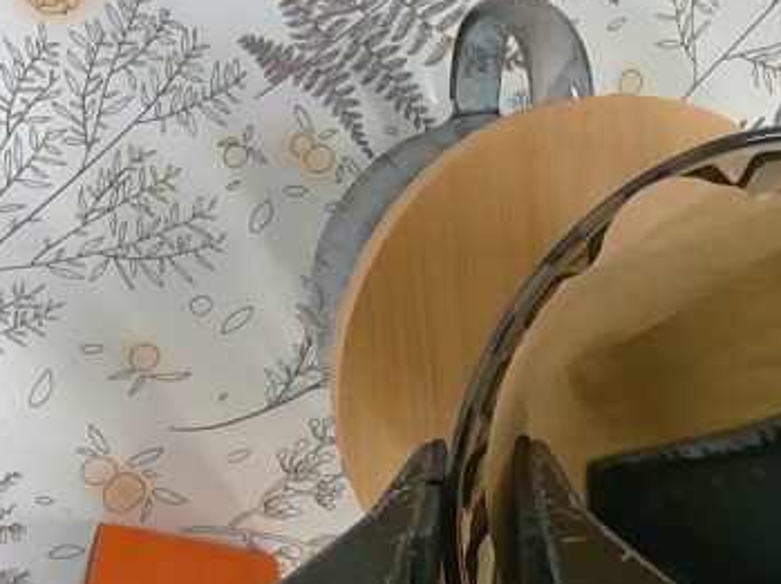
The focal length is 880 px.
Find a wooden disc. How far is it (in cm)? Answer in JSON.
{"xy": [446, 258], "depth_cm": 17.7}
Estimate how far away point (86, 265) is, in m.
0.25
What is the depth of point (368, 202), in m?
0.26
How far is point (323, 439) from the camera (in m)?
0.28
